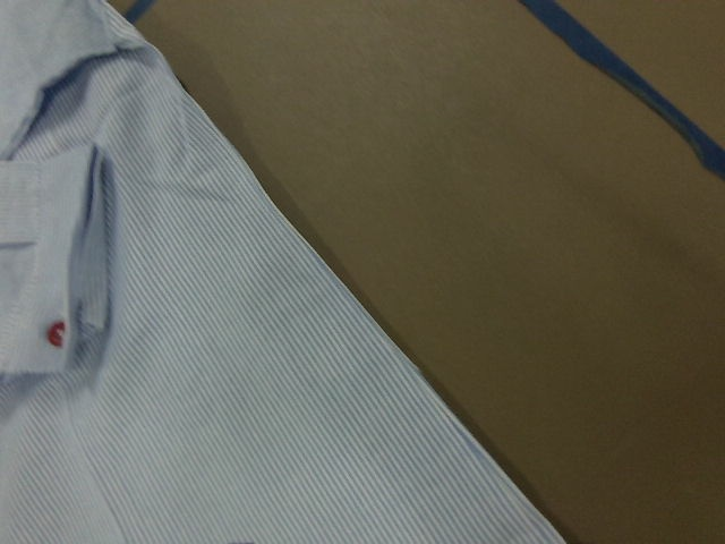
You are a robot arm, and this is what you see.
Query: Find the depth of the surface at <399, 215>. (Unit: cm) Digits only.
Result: 23
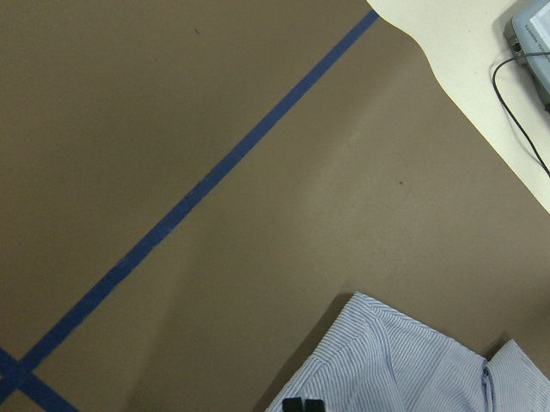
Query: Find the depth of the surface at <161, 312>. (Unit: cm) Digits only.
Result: 26
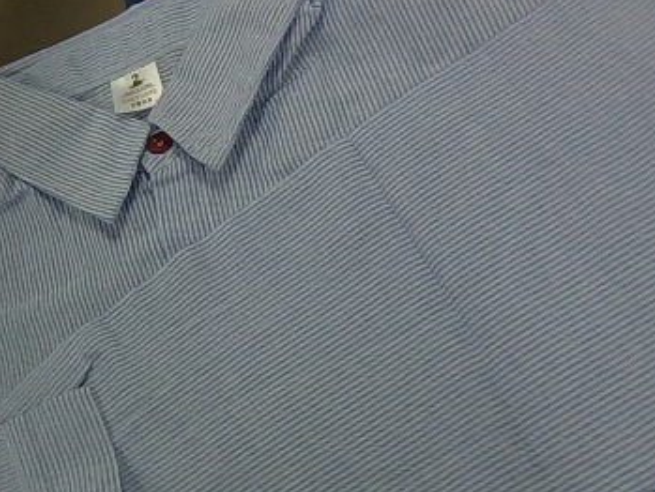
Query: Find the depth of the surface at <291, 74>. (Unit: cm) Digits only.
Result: 41
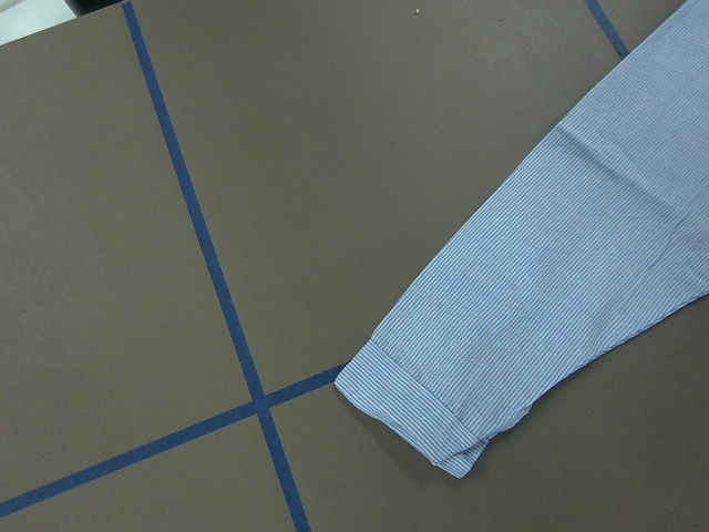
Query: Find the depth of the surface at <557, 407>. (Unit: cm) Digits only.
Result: 38
